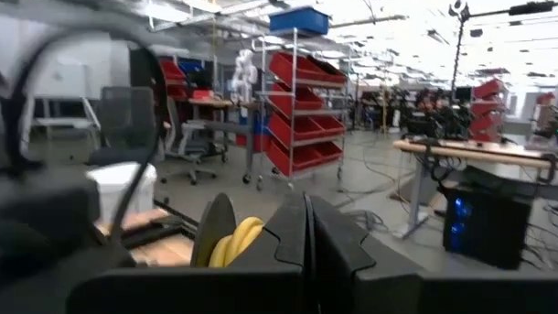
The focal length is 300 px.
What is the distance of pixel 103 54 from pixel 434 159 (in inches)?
170.21

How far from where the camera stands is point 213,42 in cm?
528.8

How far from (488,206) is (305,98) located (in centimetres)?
198.1

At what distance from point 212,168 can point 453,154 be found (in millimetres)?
3050

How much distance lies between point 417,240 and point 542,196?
85.3 centimetres

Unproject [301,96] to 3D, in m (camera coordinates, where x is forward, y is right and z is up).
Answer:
(3.266, 0.247, 0.665)

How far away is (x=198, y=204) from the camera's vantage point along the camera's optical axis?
2.908 meters

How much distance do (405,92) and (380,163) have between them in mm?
1564

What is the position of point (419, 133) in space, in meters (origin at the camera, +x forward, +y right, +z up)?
(2.503, 1.191, 0.202)

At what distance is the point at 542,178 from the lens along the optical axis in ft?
6.163

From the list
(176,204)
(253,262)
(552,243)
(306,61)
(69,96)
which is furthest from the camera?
(69,96)

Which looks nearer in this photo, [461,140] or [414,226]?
[461,140]

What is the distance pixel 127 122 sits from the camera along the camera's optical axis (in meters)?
2.890

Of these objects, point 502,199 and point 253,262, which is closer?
point 253,262

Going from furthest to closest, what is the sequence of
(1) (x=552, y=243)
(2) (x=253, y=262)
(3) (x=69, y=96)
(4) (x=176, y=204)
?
(3) (x=69, y=96)
(4) (x=176, y=204)
(1) (x=552, y=243)
(2) (x=253, y=262)

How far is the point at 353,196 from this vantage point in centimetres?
332.4

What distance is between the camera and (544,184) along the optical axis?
6.233 ft

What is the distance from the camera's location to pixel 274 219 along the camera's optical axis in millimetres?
82

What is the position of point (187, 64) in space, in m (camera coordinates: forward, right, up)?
(4.755, -1.484, 1.491)

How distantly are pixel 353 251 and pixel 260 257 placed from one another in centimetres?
2.1

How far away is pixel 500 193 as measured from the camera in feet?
6.545

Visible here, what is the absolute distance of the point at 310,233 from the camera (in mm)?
88
